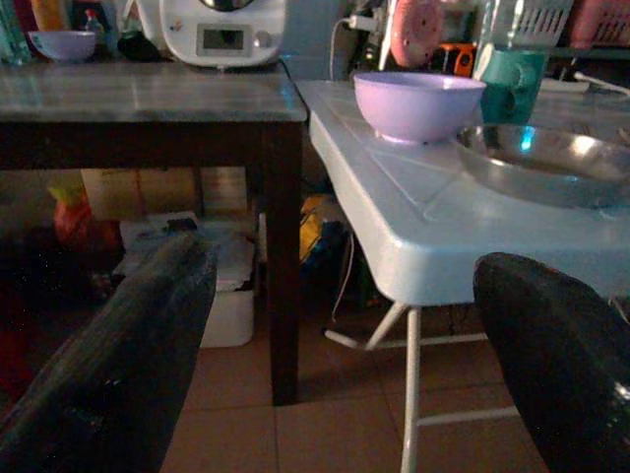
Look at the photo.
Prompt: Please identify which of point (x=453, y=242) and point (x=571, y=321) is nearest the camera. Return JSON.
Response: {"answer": "point (x=571, y=321)"}

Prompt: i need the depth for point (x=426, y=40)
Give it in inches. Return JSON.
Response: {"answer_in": 33.0}

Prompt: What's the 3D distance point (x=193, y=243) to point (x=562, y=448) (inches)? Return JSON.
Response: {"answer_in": 3.2}

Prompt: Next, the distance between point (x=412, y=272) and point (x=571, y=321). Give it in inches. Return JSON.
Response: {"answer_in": 7.1}

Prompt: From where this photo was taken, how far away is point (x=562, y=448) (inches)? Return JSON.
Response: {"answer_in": 2.7}

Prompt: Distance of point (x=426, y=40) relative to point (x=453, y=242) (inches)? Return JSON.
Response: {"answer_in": 29.1}

